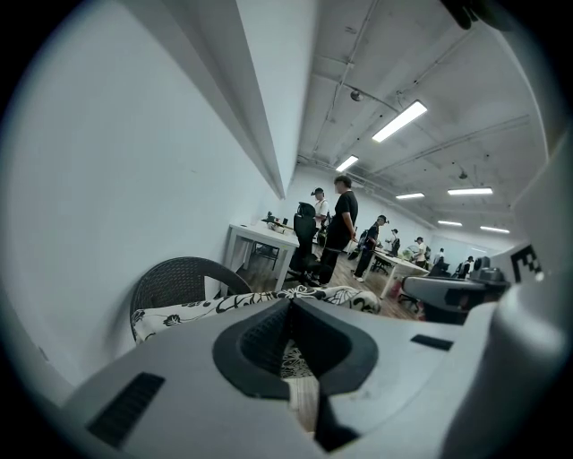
Q: Which object, point (303, 150) or point (317, 116), has more distance to the camera?
A: Point (303, 150).
Q: Give an estimate of the distance between point (320, 166) and point (408, 221).
A: About 4.52 m.
Q: how far apart point (317, 116) and point (412, 186)
A: About 4.56 m.
Q: Camera-to-point (320, 166) range?
A: About 4.94 m.
Q: Give me the range from the camera to point (408, 221).
A: About 4.75 m.
Q: Depth of point (283, 191) from the viewer?
A: About 3.56 m.
Q: camera distance: point (396, 298) less than point (412, 186)? Reply YES or NO.
A: YES.
